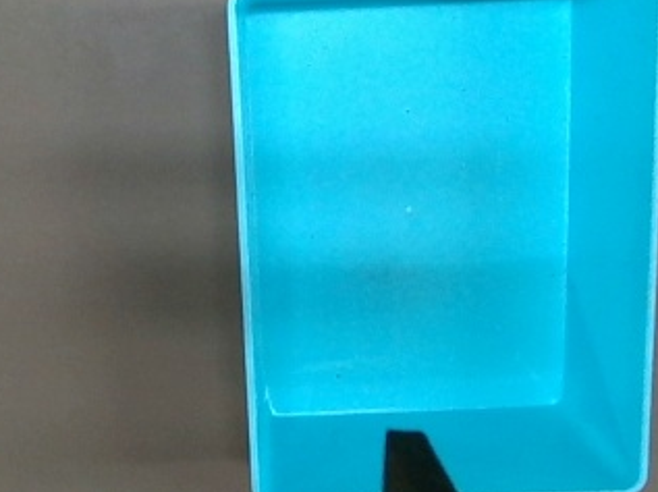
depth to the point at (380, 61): 54.6 centimeters
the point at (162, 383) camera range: 59.0 centimeters
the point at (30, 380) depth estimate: 57.8 centimeters
